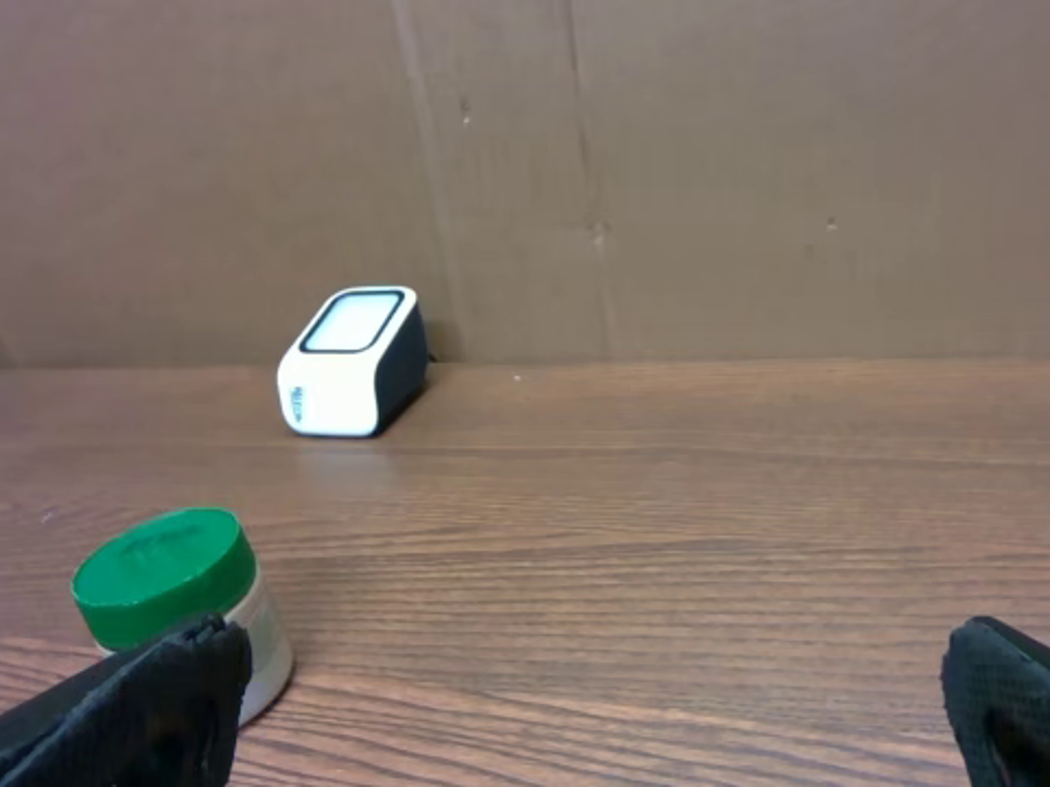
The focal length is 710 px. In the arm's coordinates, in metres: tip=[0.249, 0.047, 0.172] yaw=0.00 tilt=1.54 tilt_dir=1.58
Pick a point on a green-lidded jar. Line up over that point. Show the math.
Green-lidded jar: at (171, 571)
Where the gripper would land: below the picture
Error right in the picture: about -0.197 m
Error up in the picture: about 0.158 m
Picture right, in the arm's axes = (cos(yaw), sin(yaw)) = (cos(0.00), sin(0.00)) = (1.000, 0.000)
Picture up, in the arm's axes = (-sin(yaw), cos(yaw)) = (0.000, 1.000)
Move = error right * picture right + error up * picture up = -0.197 * (1.000, 0.000) + 0.158 * (0.000, 1.000) = (-0.197, 0.158) m
New position = tip + move = (0.249, 0.047) + (-0.197, 0.158) = (0.052, 0.205) m
Length of the move = sqrt((-0.197)^2 + 0.158^2) = 0.253 m
Already lined up (within 0.02 m)? 0.253 >= 0.02, so no
